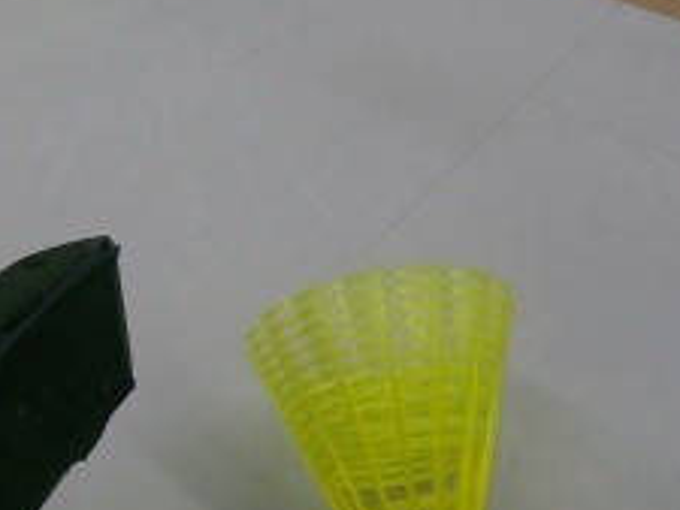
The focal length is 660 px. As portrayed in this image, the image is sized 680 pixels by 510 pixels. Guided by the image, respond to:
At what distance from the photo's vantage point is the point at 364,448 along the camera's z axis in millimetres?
130

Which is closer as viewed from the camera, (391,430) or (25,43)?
(391,430)

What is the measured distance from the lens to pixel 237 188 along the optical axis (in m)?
0.24

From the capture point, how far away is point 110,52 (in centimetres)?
30.7

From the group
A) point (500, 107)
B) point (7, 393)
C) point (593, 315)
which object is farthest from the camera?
point (500, 107)

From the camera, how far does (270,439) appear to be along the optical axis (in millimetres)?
171

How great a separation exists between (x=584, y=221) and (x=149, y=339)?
0.513 ft

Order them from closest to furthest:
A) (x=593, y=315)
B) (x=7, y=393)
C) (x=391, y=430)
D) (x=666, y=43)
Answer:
(x=7, y=393) → (x=391, y=430) → (x=593, y=315) → (x=666, y=43)

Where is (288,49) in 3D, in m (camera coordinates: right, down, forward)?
(-0.024, -0.099, 0.318)

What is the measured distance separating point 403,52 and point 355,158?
0.09 m

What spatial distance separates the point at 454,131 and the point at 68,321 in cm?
22.4

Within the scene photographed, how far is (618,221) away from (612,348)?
63 millimetres

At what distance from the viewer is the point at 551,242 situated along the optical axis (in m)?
0.23

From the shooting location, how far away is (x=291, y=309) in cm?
13.6

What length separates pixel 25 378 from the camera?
68mm

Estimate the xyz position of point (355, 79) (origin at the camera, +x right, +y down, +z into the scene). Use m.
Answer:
(0.007, -0.081, 0.300)

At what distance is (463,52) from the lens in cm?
32.6

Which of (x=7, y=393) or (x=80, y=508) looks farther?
(x=80, y=508)

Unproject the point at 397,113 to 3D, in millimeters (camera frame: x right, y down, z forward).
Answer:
(25, -62, 283)

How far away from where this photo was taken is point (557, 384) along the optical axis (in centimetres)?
18.6

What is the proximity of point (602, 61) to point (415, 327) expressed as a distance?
0.26m

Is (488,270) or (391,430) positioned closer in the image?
(391,430)

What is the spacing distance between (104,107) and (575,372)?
20.9cm
